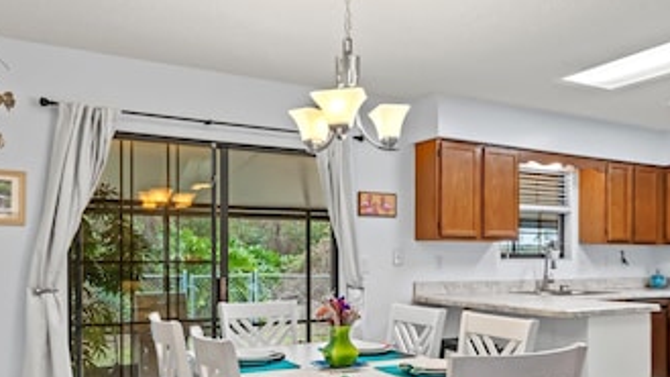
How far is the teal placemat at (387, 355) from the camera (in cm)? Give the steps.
Endpoints: (358, 360), (411, 355)
True size ≈ 24.1 cm
Apparent size = sqrt((411 - 358)^2 + (360 - 355)^2) = 53 px
Focal length ≈ 630 px
Depth = focal length * true size / apparent size = 630 * 24.1 / 53 = 286.5 cm
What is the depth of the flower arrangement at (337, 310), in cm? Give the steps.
Endpoints: (315, 313), (360, 313)
True size ≈ 18.3 cm
Apparent size = 360 - 315 = 45 px
Depth = focal length * true size / apparent size = 630 * 18.3 / 45 = 256.2 cm
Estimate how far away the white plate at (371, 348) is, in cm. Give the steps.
Endpoints: (355, 346), (393, 349)
True size ≈ 17.9 cm
Apparent size = sqrt((393 - 355)^2 + (349 - 346)^2) = 38 px
Depth = focal length * true size / apparent size = 630 * 17.9 / 38 = 296.8 cm
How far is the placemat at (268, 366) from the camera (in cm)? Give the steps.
Endpoints: (239, 367), (298, 364)
True size ≈ 25.0 cm
Apparent size = sqrt((298 - 239)^2 + (367 - 364)^2) = 59 px
Depth = focal length * true size / apparent size = 630 * 25.0 / 59 = 266.9 cm
